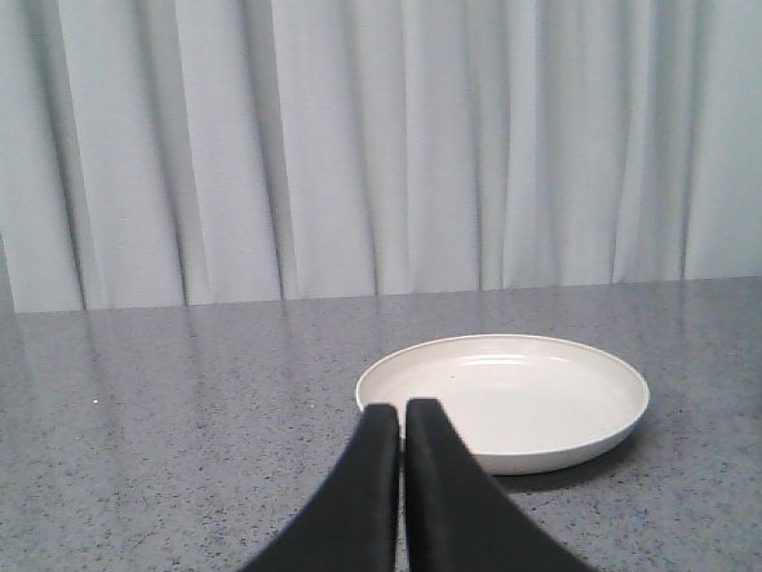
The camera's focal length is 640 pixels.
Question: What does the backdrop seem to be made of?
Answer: Fabric, like a curtain.

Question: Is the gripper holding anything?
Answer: No, it looks empty.

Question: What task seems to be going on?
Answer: The gripper seems to be approaching a dish on the table, perhaps to pick it up or put something in it.

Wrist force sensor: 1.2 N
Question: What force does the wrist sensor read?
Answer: The wrist force sensor reads 1.2 N.

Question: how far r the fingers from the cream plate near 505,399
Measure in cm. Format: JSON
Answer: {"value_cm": 35.4}

